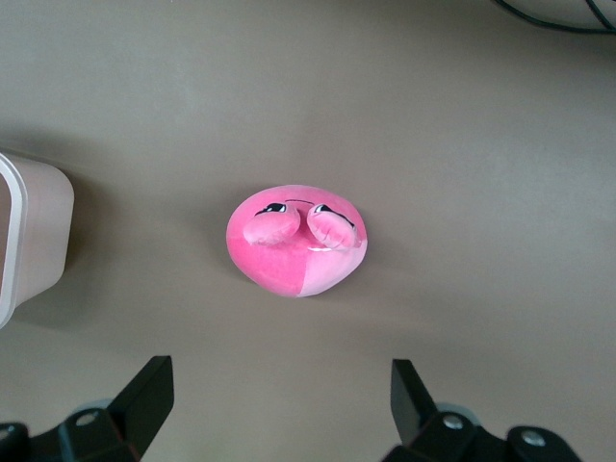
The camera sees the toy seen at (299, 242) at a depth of 0.408 meters.
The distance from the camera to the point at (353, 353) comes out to 0.594 meters.
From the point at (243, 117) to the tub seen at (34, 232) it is 0.309 meters.
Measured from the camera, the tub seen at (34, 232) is 0.458 meters away.
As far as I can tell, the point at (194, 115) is 0.542 meters from the camera.
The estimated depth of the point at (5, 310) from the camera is 0.439 meters.
